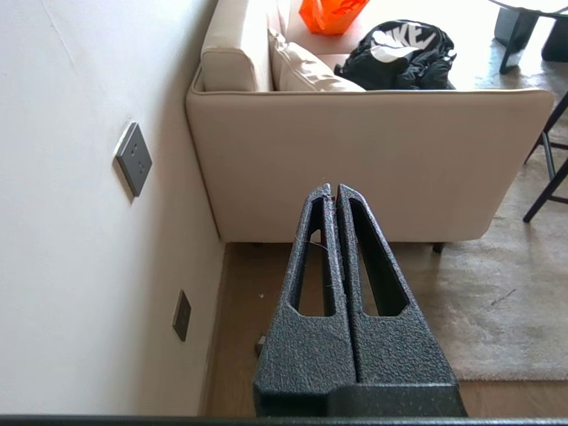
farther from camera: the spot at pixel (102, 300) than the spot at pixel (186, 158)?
nope
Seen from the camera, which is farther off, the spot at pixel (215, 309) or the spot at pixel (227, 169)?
Looks like the spot at pixel (215, 309).
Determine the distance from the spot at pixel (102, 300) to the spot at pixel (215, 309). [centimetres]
~66.7 cm
